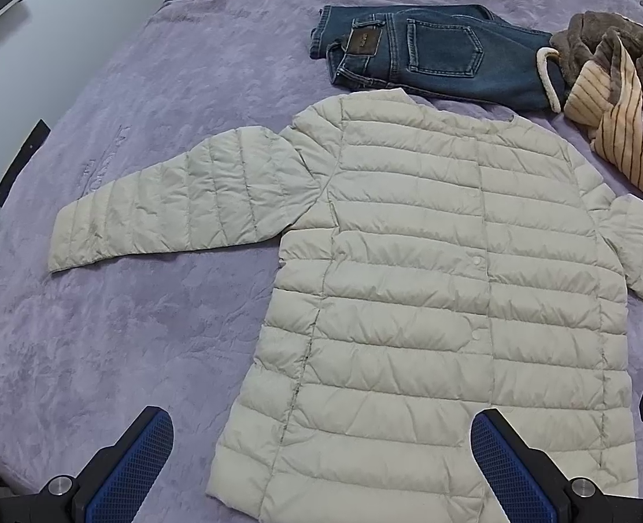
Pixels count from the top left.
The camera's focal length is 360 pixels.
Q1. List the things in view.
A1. Quilted jacket, folded jeans, brown and striped fabric, purple cover, gripper fingers

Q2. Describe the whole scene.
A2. A pale quilted jacket is spread out on a soft purple cover, with one sleeve stretched to the left. Folded blue jeans and a bundle of brown and striped fabric lie beyond it. Two black gripper fingers with blue textured pads reach in from the bottom edge.

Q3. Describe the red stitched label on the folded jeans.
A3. The label on the jeans is brown, not red.

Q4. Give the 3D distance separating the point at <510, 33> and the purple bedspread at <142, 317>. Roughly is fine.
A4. 745 mm.

